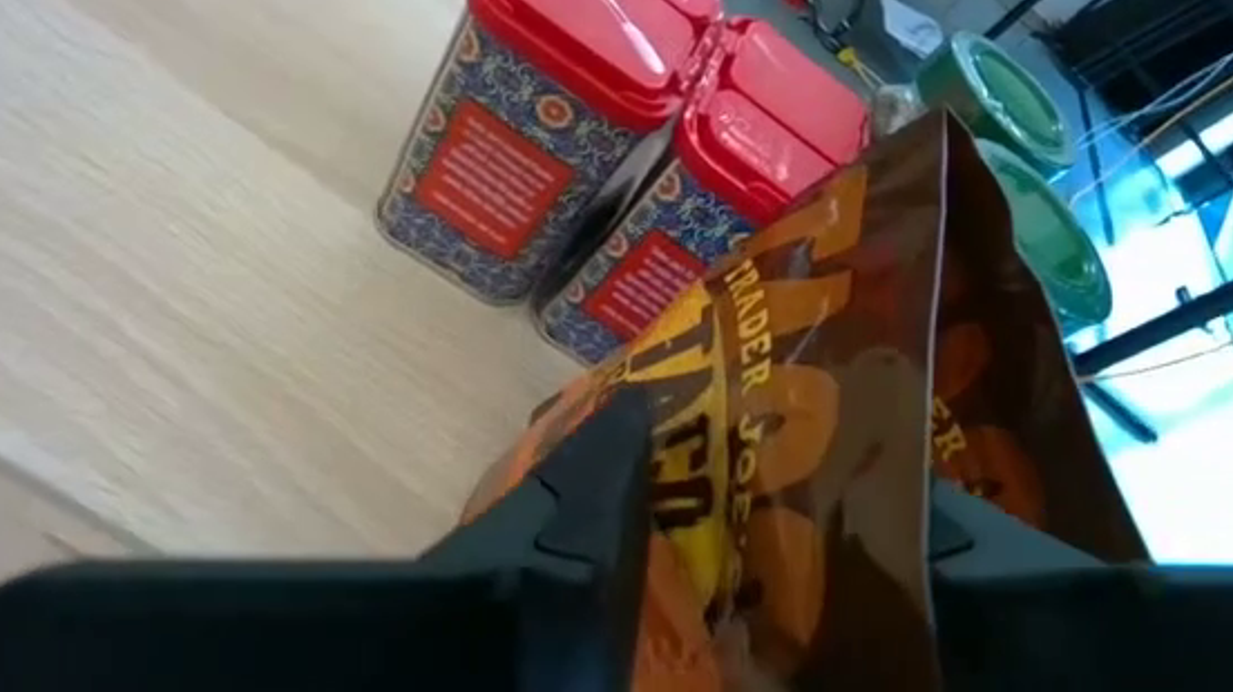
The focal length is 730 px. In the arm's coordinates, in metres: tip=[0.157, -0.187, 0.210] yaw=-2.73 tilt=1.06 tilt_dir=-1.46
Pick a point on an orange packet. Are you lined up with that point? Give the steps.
Orange packet: at (872, 335)
Going straight down, the gripper lands at: (716, 410)
Offset right in the image ≈ -0.005 m (measured in the arm's xy plane; from this camera angle, the point appears right of the landing spot)
Offset up in the image ≈ -0.009 m (measured in the arm's xy plane; from this camera angle, the point appears above the landing spot)
Image right, in the arm's axes = (cos(yaw), sin(yaw)) = (cos(-2.73), sin(-2.73)) = (-0.916, -0.400)
Image up, in the arm's axes = (-sin(yaw), cos(yaw)) = (0.400, -0.916)
Move = offset right × image right + offset up × image up = -0.005 × (-0.916, -0.400) + (-0.009) × (0.400, -0.916) = (0.001, 0.010) m
Target = tip + move = (0.157, -0.187) + (0.001, 0.010) = (0.158, -0.177) m
Length of the move = √(0.001² + 0.010²) = 0.010 m
Lined up (within 0.02 m)? 0.010 < 0.02, so yes
